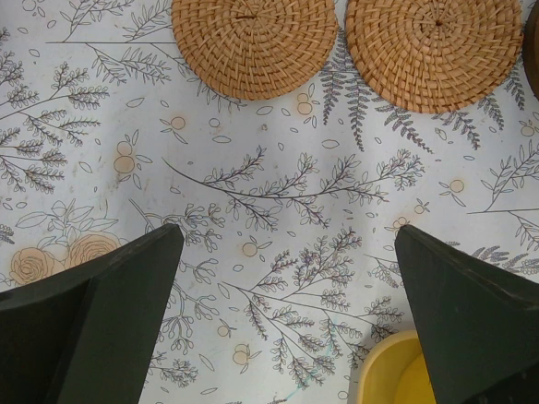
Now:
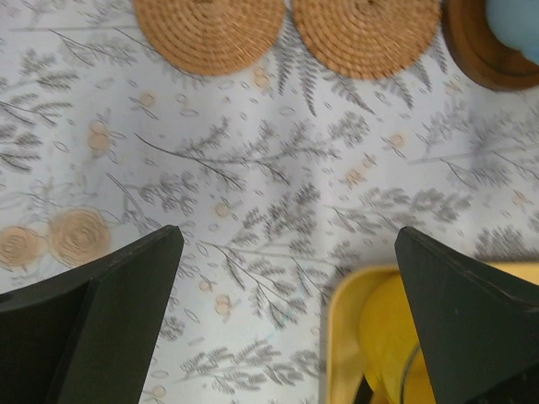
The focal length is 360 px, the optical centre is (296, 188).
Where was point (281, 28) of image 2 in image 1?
[331, 49]
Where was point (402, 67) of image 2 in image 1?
[471, 101]
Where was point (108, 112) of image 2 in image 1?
[136, 134]
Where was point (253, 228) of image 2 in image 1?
[282, 272]
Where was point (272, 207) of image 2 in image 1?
[306, 251]
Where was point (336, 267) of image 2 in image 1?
[372, 325]
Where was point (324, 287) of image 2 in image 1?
[357, 346]
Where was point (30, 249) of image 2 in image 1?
[47, 272]
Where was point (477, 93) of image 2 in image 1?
out of view
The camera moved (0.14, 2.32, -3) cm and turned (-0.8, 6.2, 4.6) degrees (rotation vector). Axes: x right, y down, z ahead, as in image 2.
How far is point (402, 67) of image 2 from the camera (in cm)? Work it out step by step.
Match in image 1: (471, 101)
Lens distortion: small
Without the rotation = (471, 101) rotated by (0.8, -6.2, -4.6) degrees = (418, 88)
Shift in y = 88 - 67 = 21 px
Pixels from centre = 88 - 188 = -100 px
Depth = (focal length * move down - pixels from centre * move ahead) / shift = (360 * 2.32 - (-100) * (-3)) / 21 = (835.2 - 300) / 21 = 535.2 / 21 = 25.5 cm
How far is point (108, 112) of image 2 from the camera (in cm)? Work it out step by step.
Match in image 1: (136, 134)
Lens distortion: small
Without the rotation = (136, 134) rotated by (0.8, -6.2, -4.6) degrees = (82, 141)
Shift in y = 141 - 112 = 29 px
Pixels from centre = 141 - 188 = -47 px
Depth = (focal length * move down - pixels from centre * move ahead) / shift = (360 * 2.32 - (-47) * (-3)) / 29 = (835.2 - 141) / 29 = 694.2 / 29 = 23.9 cm
